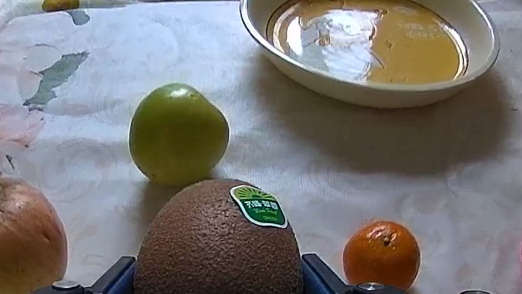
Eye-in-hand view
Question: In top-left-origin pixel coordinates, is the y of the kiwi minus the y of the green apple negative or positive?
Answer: Positive

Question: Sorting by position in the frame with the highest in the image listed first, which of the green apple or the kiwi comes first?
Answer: The green apple

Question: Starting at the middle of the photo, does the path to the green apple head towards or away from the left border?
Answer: Towards

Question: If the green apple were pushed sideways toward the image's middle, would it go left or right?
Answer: Right

